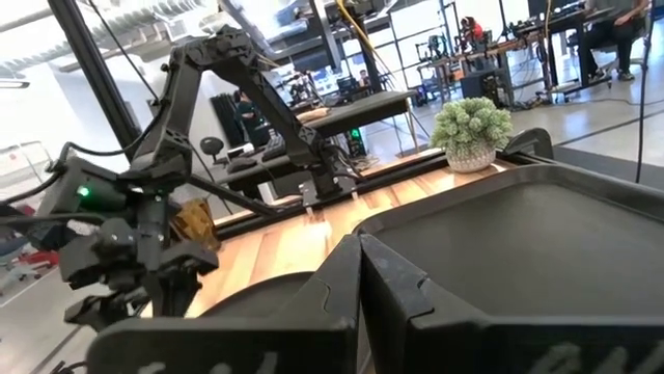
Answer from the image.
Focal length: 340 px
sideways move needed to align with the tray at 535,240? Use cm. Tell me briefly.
Looks like 24.2 cm right.

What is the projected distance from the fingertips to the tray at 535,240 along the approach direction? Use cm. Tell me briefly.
26.8 cm more.

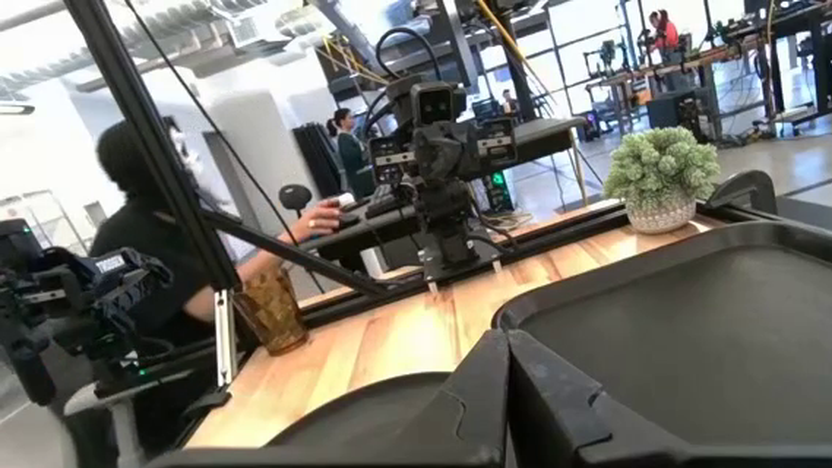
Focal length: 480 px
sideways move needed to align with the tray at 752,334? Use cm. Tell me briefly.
Looks like 23.5 cm right.

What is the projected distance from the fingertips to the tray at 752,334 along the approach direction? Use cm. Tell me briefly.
26.2 cm more.

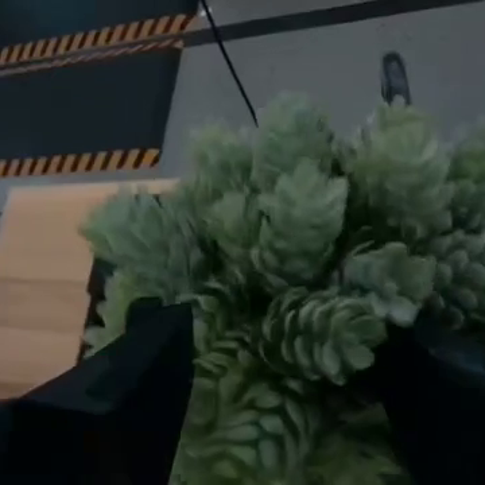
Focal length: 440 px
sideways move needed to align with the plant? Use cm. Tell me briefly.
Looks like 3.0 cm right.

